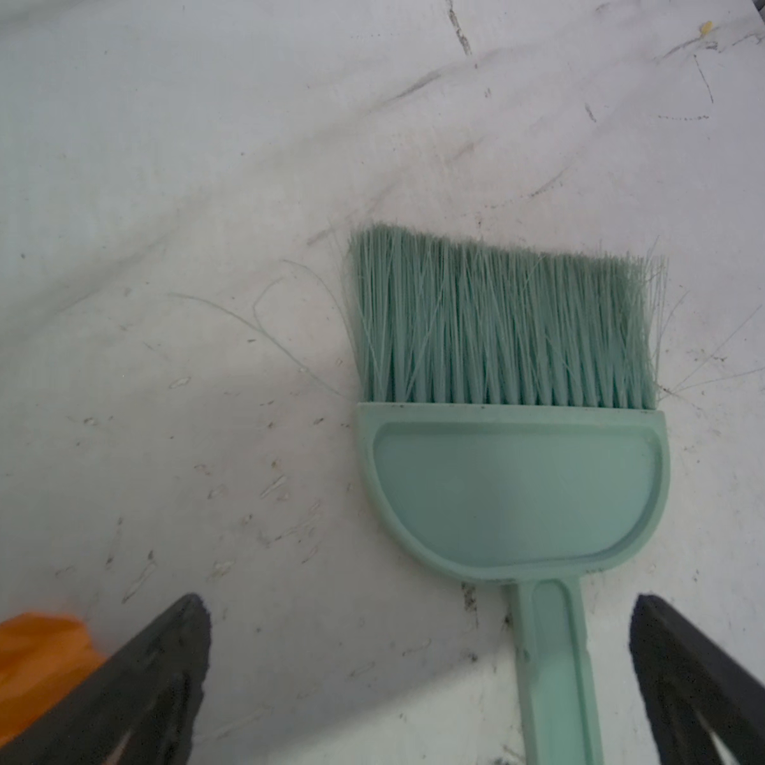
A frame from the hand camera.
### Hey, is the hand aimed at the flat-lying mint-green plastic brush at x=514, y=491 to within about 0.8 inches?
no

### Depth of the flat-lying mint-green plastic brush at x=514, y=491 from the viewer (inches)? Tell me briefly.
6.0 inches.

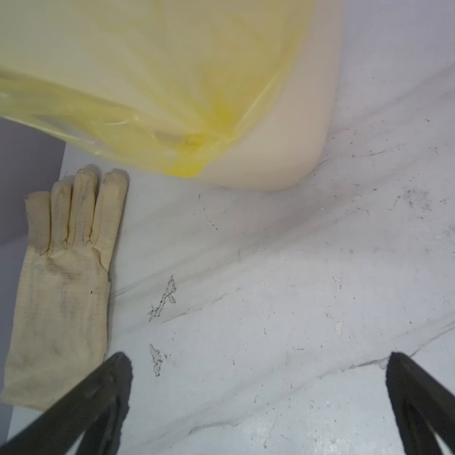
### Depth of the beige glove at x=61, y=295 from the viewer (inches)? Tell me briefly.
11.1 inches.

